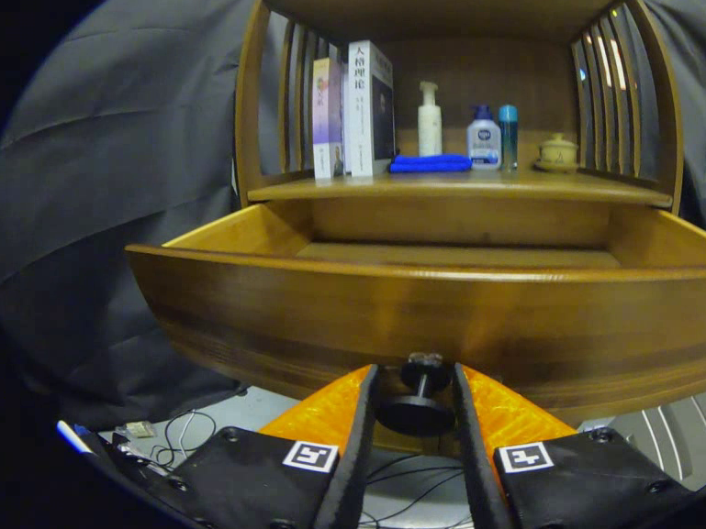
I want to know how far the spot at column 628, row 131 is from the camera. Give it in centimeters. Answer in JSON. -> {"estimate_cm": 26.7}
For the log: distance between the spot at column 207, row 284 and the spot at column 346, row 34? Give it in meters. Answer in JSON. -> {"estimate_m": 0.656}
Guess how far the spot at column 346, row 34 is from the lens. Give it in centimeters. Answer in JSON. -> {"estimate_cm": 47.5}
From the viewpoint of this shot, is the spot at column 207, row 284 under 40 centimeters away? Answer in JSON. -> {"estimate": true}
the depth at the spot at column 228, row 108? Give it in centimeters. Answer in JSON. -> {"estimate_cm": 81.1}
